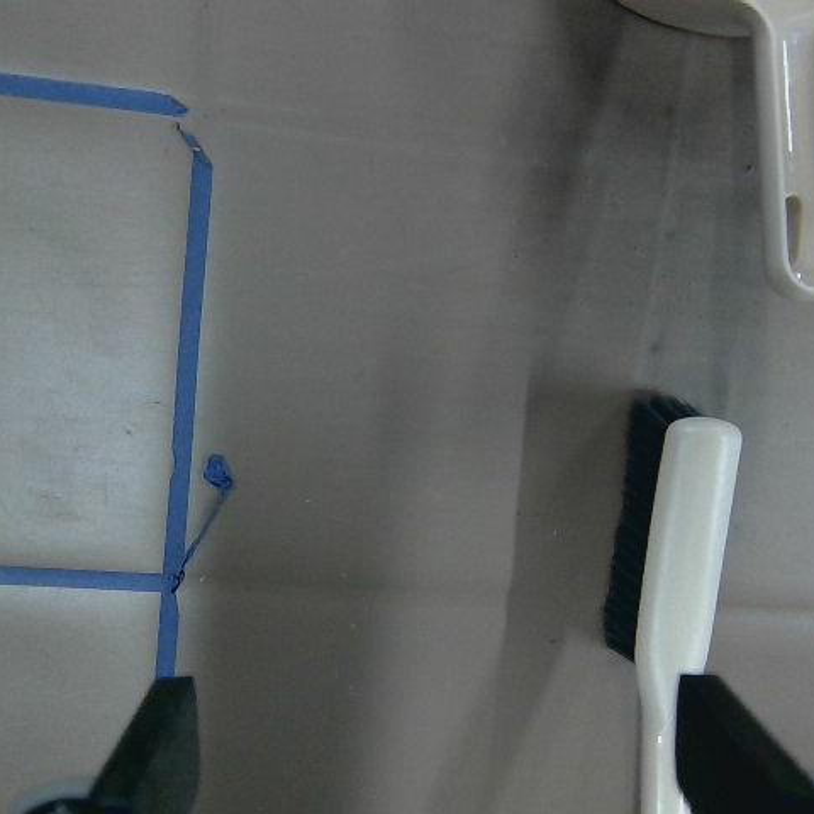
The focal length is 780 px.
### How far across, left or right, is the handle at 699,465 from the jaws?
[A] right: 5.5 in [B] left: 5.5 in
A

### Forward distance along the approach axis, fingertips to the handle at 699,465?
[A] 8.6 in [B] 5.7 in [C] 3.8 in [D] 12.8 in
A

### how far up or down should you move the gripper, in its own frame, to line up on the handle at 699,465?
up: 0.3 in

